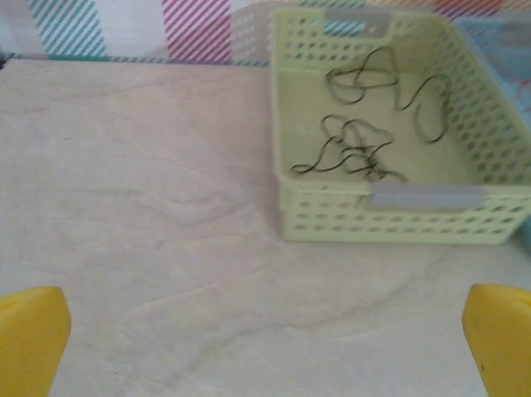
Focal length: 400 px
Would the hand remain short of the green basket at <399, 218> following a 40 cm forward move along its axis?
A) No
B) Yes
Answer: A
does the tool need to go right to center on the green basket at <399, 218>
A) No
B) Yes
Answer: B
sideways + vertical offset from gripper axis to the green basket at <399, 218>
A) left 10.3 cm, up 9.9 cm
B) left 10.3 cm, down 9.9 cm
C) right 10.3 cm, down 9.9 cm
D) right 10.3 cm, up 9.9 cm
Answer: C
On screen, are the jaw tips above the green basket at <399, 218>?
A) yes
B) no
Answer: B
